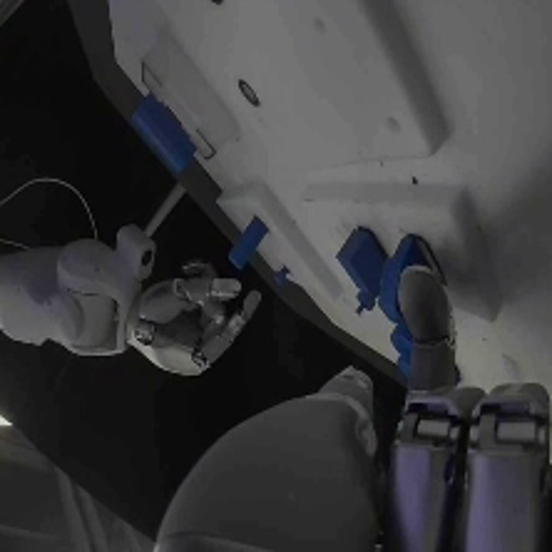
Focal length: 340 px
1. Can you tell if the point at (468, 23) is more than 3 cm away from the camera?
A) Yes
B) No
A) Yes
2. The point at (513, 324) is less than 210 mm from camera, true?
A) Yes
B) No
A) Yes
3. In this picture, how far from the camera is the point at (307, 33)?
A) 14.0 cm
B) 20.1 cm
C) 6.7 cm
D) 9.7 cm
D) 9.7 cm
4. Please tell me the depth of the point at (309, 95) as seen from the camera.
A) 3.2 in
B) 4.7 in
B) 4.7 in
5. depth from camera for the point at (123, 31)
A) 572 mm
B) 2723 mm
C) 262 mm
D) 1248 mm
C) 262 mm
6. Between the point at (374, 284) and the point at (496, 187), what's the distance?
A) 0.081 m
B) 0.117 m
A) 0.081 m
